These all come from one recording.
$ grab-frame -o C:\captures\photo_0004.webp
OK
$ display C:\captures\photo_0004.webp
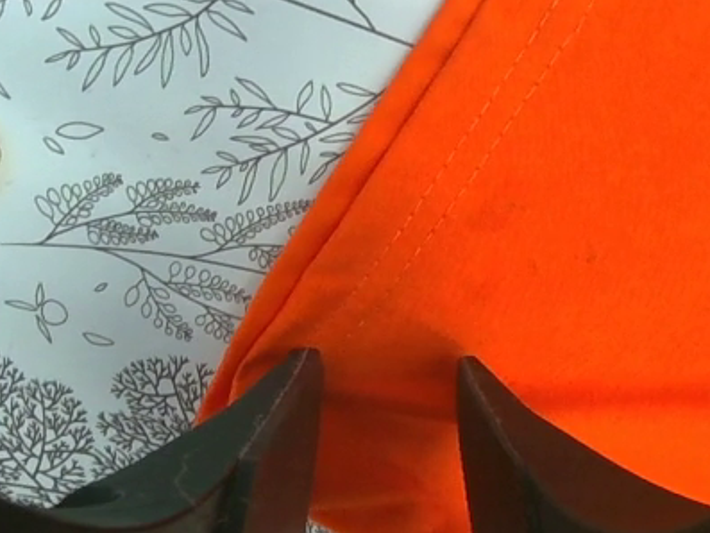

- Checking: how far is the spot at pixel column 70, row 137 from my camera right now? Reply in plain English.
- The spot at pixel column 70, row 137 sits about 14 cm away.
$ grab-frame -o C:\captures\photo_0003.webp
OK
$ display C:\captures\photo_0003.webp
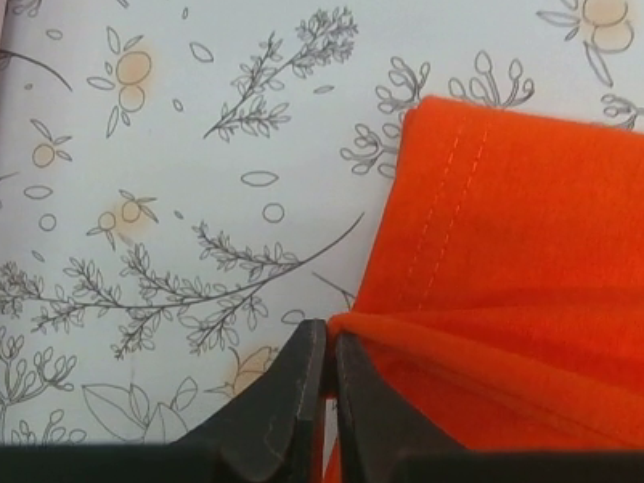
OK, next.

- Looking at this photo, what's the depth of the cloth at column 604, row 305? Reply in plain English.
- That's 15 cm.
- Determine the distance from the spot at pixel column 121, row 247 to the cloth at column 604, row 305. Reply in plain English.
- About 14 cm, straight-line.
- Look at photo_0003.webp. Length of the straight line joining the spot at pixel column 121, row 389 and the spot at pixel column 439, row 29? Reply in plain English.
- About 14 cm, straight-line.
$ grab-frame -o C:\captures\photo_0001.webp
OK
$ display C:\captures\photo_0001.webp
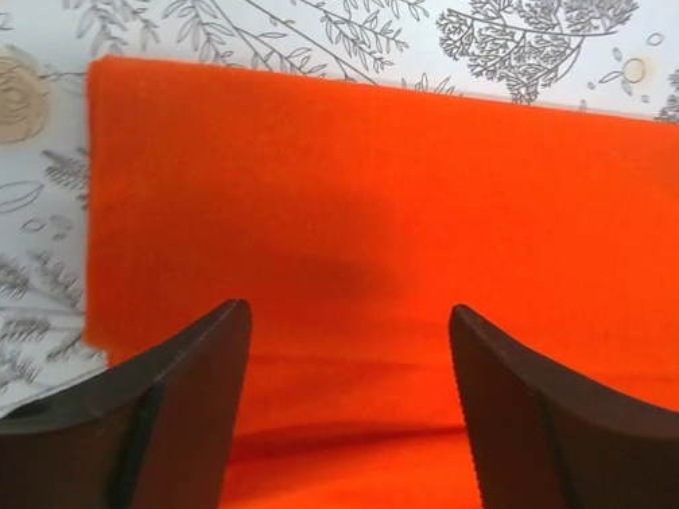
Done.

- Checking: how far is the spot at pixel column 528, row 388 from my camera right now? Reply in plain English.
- Its depth is about 8 cm.
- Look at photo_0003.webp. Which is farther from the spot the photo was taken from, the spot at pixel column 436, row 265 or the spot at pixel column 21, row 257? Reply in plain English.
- I'd go with the spot at pixel column 21, row 257.
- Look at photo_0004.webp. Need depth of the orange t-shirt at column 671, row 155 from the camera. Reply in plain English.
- Around 14 cm.
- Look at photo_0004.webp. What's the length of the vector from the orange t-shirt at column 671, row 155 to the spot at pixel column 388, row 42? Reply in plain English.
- Best guess: 6 cm.
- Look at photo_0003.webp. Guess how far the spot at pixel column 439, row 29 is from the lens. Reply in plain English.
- 17 cm from the camera.
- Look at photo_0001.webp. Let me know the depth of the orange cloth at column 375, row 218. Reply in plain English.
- The camera is 19 cm from the orange cloth at column 375, row 218.
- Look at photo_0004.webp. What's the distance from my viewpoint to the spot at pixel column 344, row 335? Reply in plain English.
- Roughly 15 cm from the viewpoint.
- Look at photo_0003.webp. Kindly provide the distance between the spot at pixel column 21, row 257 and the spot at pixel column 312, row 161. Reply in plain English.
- approx 10 cm
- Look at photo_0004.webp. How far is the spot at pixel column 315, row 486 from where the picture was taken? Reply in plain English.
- Estimated at 16 cm.
